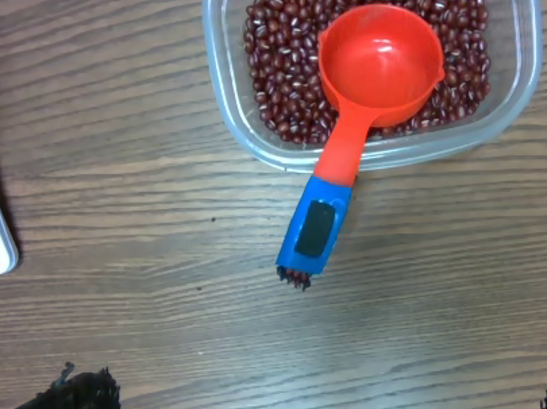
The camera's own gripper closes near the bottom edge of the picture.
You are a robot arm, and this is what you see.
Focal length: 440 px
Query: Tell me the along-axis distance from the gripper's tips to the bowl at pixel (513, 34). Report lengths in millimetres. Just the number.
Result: 166
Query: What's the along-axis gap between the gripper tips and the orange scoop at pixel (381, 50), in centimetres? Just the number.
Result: 19.7
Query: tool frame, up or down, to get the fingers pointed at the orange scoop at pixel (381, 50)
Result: up
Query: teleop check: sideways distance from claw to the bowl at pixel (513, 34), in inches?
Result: right 3.4
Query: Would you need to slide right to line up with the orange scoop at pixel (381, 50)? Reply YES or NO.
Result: YES.
